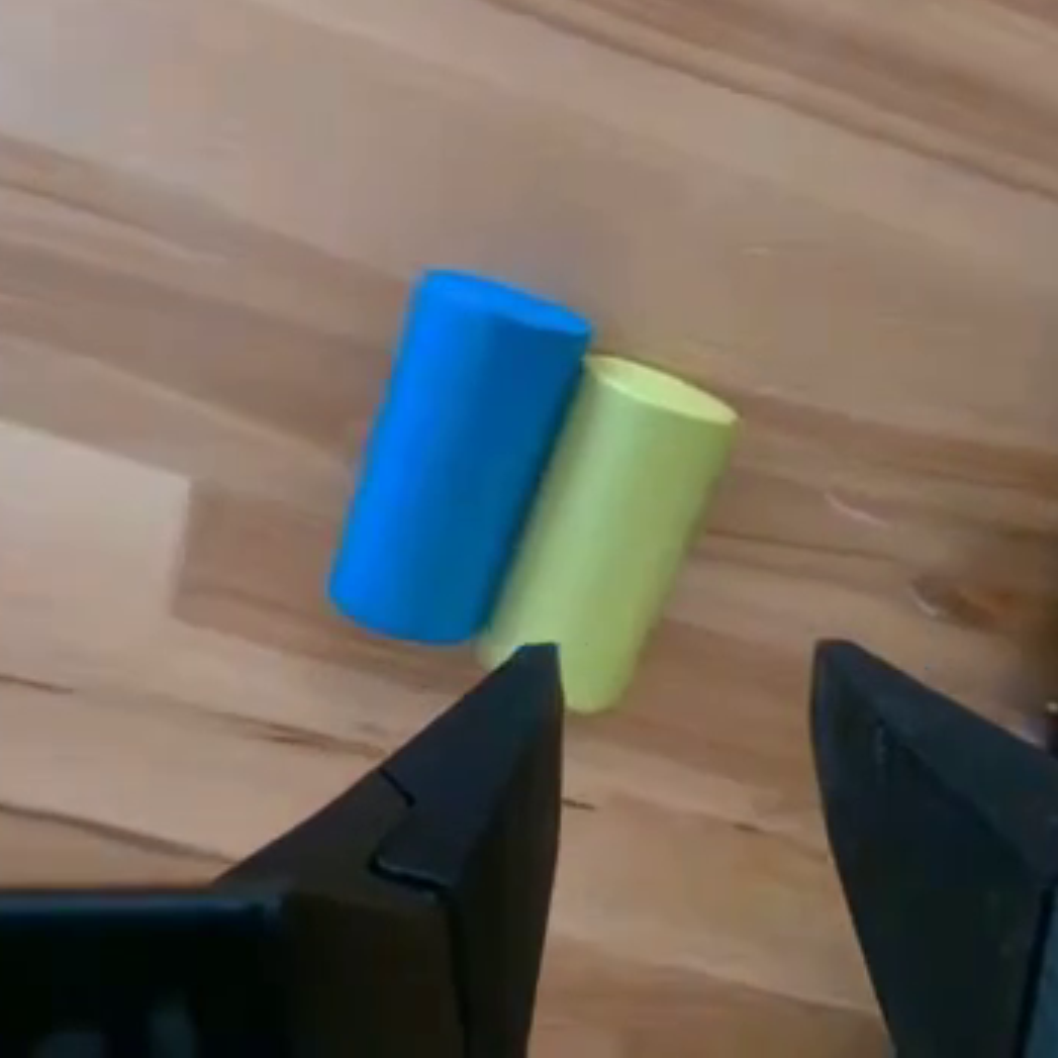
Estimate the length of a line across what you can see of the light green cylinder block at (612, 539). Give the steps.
Actual size ≈ 2.8 cm
Endpoints: (534, 511), (679, 564)
Apparent size = sqrt((679 - 534)^2 + (564 - 511)^2) = 154 px
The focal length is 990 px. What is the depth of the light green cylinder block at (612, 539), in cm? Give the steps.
Distance = focal length * actual size / apparent size = 990 * 2.8 / 154 = 18.0 cm
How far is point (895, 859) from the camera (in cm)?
8.0
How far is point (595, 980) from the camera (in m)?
0.24
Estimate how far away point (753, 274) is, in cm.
18.5
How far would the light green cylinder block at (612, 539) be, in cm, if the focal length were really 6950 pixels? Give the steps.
Distance = focal length * actual size / apparent size = 6950 * 2.8 / 154 = 126.4 cm
